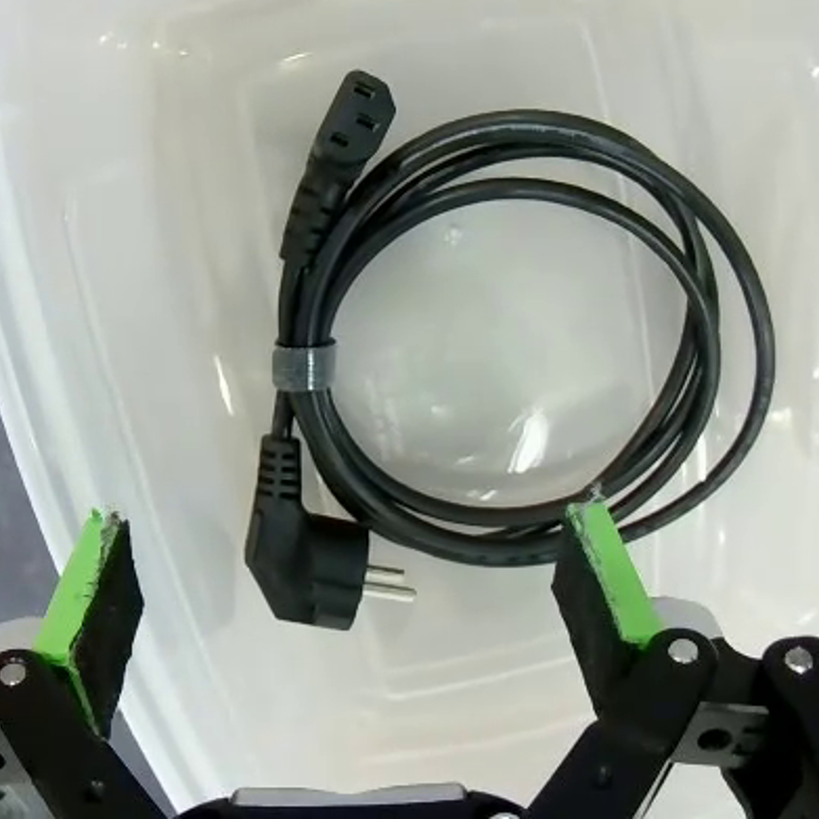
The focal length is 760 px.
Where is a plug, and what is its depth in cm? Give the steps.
Pixel: (311, 566)
Edge pixels: (257, 583), (336, 520)
Apparent size = sqrt((336 - 257)^2 + (583 - 520)^2) = 101 px
Real size: about 3.2 cm
Depth = focal length * real size / apparent size = 760 * 3.2 / 101 = 24.1 cm
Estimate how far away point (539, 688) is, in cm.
29.7
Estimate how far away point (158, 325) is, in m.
0.243
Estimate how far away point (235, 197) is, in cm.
23.8
